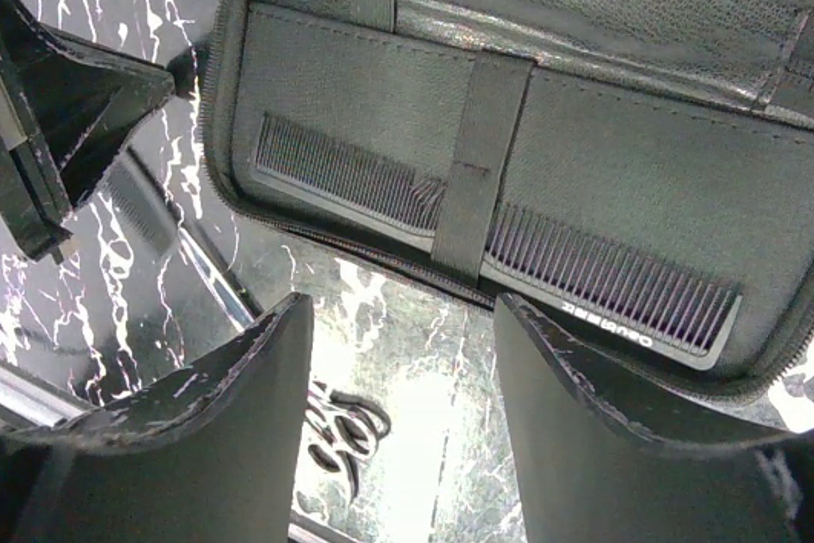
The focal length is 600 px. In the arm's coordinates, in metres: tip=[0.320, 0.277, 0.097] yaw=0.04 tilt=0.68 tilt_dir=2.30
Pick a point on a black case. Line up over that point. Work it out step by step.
Black case: at (494, 77)
Where the gripper would land: (494, 221)
Gap right in the image ≈ -0.003 m
Gap up in the image ≈ 0.048 m
Image right, in the arm's axes = (cos(yaw), sin(yaw)) = (cos(0.04), sin(0.04)) = (0.999, 0.040)
Image up, in the arm's axes = (-sin(yaw), cos(yaw)) = (-0.040, 0.999)
Move = gap right * image right + gap up * image up = -0.003 * (0.999, 0.040) + 0.048 * (-0.040, 0.999) = (-0.005, 0.048) m
Goal = tip + move = (0.320, 0.277) + (-0.005, 0.048) = (0.315, 0.325) m
Length of the move = sqrt((-0.005)^2 + 0.048^2) = 0.048 m
Lined up already (within 0.02 m)? 0.048 >= 0.02, so no
